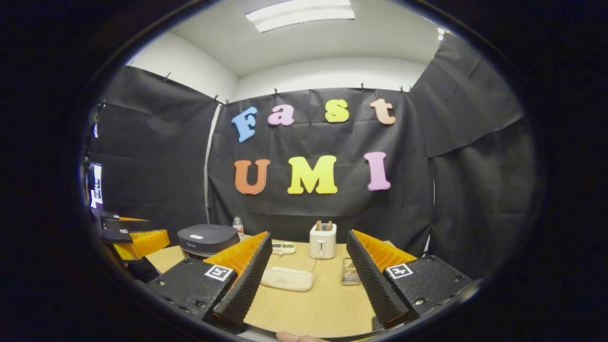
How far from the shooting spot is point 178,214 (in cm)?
92.2

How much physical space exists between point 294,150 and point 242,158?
1.418ft

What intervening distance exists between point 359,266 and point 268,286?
49.1 cm

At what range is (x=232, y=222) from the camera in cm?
108.6

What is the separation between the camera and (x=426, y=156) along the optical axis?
0.928m

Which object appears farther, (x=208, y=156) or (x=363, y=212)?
(x=208, y=156)

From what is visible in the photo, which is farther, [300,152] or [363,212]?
[300,152]

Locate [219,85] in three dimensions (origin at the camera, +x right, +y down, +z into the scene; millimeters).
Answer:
(-1301, -1521, 1660)

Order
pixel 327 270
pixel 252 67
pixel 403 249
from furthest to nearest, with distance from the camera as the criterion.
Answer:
pixel 252 67
pixel 403 249
pixel 327 270

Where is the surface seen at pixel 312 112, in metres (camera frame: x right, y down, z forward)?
(0.061, -0.600, 1.215)

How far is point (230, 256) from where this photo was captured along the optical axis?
0.092m

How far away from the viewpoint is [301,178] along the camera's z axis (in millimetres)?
1128

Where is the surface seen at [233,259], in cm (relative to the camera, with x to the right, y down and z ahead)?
(-5.5, 7.4, 9.0)

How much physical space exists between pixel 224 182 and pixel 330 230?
92.9 cm

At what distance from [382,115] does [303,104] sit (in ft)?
2.314

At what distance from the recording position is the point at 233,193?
1120 mm

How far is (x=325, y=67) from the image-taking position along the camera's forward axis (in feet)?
4.998

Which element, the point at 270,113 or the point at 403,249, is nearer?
the point at 403,249

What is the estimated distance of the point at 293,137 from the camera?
119.0cm

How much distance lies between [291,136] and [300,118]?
0.205 metres

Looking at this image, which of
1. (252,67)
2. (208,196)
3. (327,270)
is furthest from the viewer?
(252,67)

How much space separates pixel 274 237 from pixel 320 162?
0.739 meters

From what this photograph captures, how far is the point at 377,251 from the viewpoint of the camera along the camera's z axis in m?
0.102
